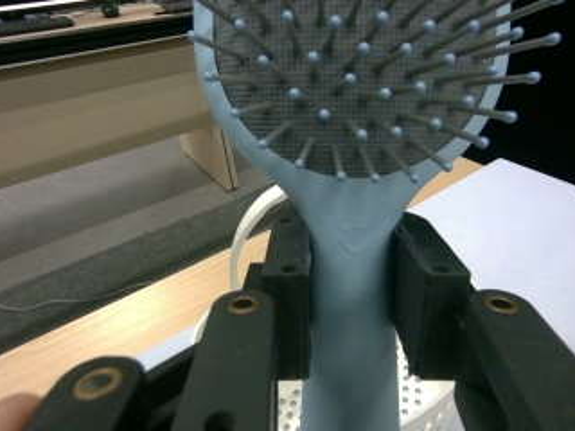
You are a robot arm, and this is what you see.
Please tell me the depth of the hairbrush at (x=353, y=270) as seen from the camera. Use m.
0.090
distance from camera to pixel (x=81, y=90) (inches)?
50.4
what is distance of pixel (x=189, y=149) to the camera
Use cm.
207.3
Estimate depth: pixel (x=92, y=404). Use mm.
55
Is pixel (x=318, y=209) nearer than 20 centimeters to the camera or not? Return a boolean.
true
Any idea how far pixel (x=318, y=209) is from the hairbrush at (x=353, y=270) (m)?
0.017
